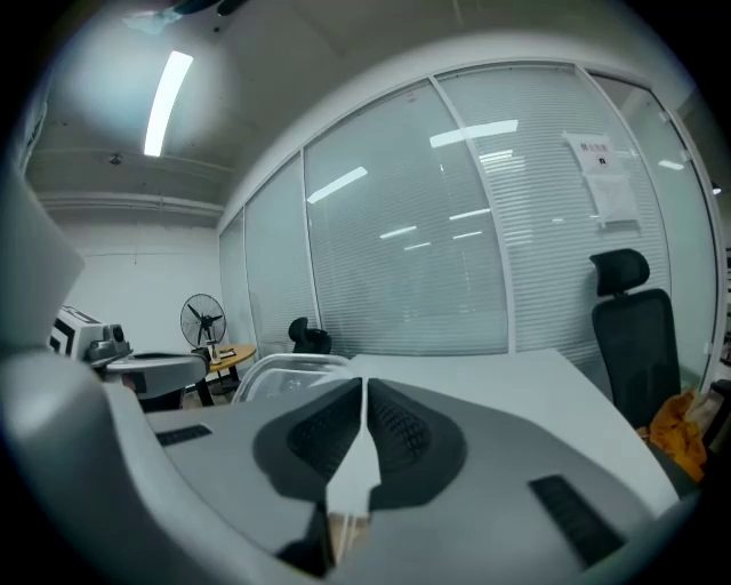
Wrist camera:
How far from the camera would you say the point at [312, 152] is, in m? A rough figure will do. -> 1.10 meters, roughly.
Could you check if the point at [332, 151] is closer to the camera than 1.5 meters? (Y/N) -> Y
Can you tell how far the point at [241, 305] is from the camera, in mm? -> Around 1796 millimeters.
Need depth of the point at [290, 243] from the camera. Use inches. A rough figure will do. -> I'd say 49 inches.
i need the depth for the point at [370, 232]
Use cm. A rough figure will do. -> Maybe 92 centimeters.
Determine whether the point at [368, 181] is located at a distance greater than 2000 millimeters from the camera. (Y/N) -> N
